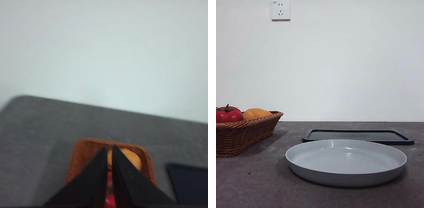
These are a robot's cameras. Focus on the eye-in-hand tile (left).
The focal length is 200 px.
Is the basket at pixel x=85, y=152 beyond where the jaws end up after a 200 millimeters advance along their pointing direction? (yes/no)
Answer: Yes
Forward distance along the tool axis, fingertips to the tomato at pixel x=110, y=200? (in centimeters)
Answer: 17.5 centimeters ahead.
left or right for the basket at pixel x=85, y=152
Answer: I'm going with left.
